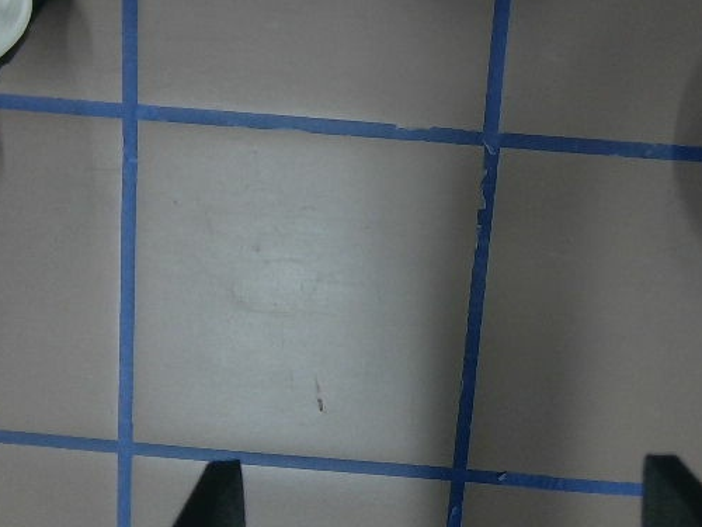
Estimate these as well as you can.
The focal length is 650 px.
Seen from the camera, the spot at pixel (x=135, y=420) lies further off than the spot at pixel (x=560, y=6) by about 81 millimeters.
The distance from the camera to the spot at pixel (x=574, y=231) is 432 millimeters.
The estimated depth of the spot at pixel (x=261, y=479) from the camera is 486 millimeters.
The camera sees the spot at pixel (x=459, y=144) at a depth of 426 millimeters.
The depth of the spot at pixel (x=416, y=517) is 483 millimeters.
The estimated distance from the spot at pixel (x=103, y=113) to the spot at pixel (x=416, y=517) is 359 millimeters.
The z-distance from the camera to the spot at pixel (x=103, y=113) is 440 millimeters.
